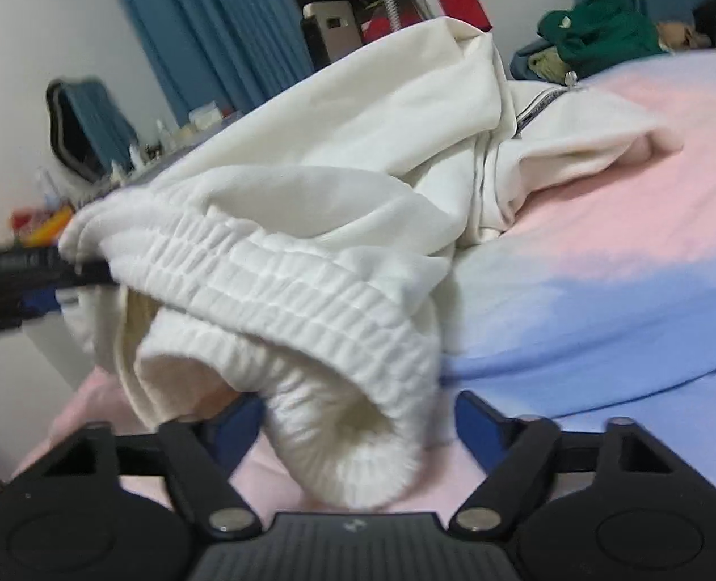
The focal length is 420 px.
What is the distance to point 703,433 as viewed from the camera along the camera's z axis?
0.12 meters

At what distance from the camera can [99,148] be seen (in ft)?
4.76

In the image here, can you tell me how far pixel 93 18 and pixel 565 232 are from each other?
2.23m

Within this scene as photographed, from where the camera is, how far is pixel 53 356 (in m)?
1.25

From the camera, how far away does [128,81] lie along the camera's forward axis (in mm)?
1637

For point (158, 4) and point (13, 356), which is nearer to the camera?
point (13, 356)

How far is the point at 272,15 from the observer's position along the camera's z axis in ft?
4.91

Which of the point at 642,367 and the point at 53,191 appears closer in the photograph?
the point at 642,367

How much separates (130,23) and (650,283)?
239.6 centimetres

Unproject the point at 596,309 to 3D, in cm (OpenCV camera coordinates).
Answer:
(12.7, 1.0, 20.0)

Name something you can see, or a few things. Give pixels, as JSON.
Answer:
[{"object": "trousers", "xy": [321, 230]}]

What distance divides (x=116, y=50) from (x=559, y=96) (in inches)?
81.55

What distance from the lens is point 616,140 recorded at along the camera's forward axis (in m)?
0.27

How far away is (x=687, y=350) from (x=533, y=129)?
297 mm

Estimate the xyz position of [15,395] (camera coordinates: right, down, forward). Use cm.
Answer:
(-122.5, 36.7, 110.1)

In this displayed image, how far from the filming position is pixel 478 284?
278 millimetres

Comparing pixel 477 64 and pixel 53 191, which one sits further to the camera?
pixel 53 191

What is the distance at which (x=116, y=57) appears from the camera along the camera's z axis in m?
1.56
